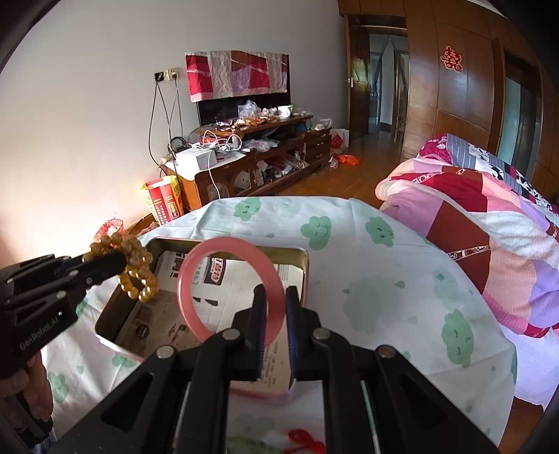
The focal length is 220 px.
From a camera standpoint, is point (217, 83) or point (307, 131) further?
point (307, 131)

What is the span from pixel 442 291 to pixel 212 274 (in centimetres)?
28.7

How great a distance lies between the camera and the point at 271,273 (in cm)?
11.9

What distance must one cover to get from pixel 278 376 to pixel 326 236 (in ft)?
0.639

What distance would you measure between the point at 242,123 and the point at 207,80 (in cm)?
38.9

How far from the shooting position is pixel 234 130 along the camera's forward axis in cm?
118.0

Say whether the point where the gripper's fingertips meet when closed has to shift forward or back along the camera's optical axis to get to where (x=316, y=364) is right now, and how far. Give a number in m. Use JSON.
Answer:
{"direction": "back", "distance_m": 0.064}

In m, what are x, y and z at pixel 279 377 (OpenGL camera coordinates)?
(0.006, -0.120, -0.156)

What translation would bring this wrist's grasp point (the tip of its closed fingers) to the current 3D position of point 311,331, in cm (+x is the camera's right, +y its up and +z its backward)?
(1.5, -0.1, 5.0)

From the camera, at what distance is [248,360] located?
67mm

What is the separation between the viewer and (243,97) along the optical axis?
131.9cm

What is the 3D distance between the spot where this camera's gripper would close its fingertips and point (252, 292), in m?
0.108

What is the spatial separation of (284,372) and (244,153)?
1222mm

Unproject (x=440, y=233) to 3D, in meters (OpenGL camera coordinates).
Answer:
(0.367, 0.011, -0.364)

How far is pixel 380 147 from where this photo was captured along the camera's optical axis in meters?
2.747

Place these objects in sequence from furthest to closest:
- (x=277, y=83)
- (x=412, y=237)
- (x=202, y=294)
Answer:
(x=277, y=83) → (x=412, y=237) → (x=202, y=294)

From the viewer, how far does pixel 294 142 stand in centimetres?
153.1

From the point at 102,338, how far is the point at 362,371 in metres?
0.211

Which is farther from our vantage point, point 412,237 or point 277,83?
point 277,83

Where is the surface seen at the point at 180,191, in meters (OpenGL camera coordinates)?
(-0.593, 0.298, -1.258)

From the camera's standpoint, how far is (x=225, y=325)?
202 mm

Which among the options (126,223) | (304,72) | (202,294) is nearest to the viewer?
(202,294)

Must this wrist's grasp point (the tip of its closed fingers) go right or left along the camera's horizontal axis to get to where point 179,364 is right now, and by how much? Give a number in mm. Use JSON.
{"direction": "left", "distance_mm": 36}

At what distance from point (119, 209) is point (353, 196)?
171.9cm

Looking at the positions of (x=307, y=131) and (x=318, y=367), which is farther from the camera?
(x=307, y=131)

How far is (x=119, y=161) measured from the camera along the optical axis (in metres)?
1.036

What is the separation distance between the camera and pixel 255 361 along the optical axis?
6.7 centimetres
